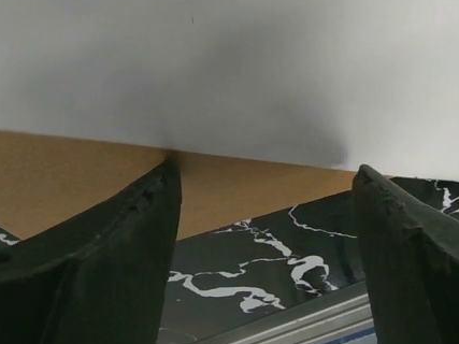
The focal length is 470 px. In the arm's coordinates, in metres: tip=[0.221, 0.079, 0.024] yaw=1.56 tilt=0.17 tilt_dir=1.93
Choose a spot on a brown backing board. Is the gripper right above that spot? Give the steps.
Brown backing board: at (27, 178)
Spot straight below the gripper: (260, 150)
Error right in the picture ≈ -0.074 m
Error up in the picture ≈ 0.000 m
Picture right, in the arm's axes = (cos(yaw), sin(yaw)) = (cos(1.56), sin(1.56)) = (0.011, 1.000)
Picture up, in the arm's axes = (-sin(yaw), cos(yaw)) = (-1.000, 0.011)
Move = error right * picture right + error up * picture up = -0.074 * (0.011, 1.000) + 0.000 * (-1.000, 0.011) = (-0.001, -0.074) m
New position = tip + move = (0.221, 0.079) + (-0.001, -0.074) = (0.220, 0.005) m
Length of the move = sqrt((-0.001)^2 + (-0.074)^2) = 0.074 m
Lined up (within 0.02 m)? 0.074 >= 0.02, so no
